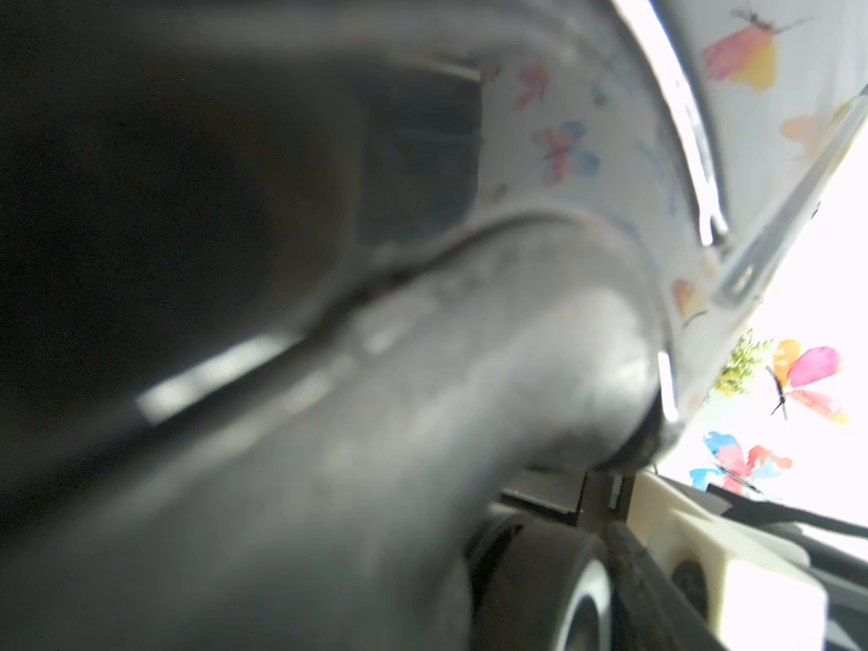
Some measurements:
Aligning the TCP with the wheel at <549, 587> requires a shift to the right.
